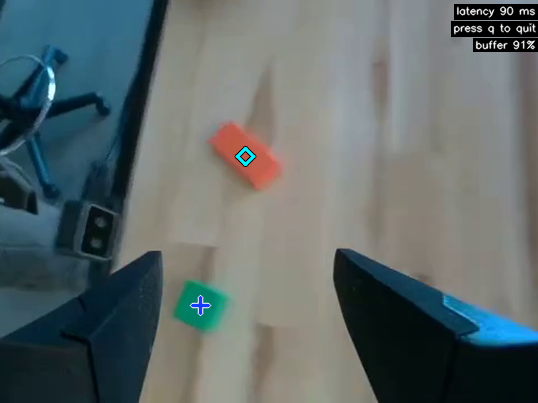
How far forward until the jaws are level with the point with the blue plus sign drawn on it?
Close to 0.132 m.
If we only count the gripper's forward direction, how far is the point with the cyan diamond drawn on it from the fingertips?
It's 0.210 m.
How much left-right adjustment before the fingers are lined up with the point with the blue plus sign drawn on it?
Something like 0.023 m left.
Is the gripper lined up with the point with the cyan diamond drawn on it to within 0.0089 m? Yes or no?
no
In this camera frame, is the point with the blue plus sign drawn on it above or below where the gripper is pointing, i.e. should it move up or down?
That's a move down.
